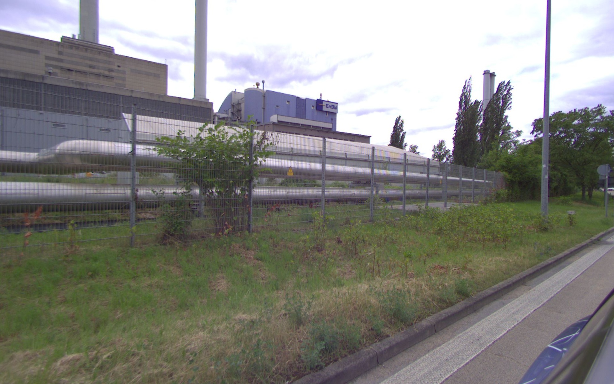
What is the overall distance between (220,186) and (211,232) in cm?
100

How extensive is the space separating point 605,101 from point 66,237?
153ft

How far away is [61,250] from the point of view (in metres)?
5.00

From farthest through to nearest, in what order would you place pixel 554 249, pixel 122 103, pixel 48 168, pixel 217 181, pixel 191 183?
pixel 48 168 → pixel 554 249 → pixel 217 181 → pixel 191 183 → pixel 122 103

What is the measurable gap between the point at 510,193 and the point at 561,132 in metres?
15.4

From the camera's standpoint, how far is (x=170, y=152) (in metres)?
6.43

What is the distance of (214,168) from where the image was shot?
6.79 metres

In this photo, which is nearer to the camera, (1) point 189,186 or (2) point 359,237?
(1) point 189,186

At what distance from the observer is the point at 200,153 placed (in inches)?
265

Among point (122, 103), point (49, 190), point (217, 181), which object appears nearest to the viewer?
point (122, 103)

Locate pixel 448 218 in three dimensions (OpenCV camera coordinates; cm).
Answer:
(516, 104, 1128)

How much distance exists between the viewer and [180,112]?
6196 mm

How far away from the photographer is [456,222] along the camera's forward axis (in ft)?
33.9

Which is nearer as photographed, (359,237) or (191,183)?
(191,183)

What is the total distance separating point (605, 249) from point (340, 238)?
735 cm

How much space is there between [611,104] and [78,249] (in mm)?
49808

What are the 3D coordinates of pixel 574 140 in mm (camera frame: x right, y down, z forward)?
(33838, -5778, 39507)

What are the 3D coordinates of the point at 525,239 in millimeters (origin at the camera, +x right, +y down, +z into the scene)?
(6214, 1366, 8862)

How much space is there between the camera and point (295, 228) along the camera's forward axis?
8406 mm

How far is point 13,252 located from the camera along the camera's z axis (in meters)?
4.69

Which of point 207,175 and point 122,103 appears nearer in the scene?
point 122,103

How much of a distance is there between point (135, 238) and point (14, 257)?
160 cm

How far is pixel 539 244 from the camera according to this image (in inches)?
320
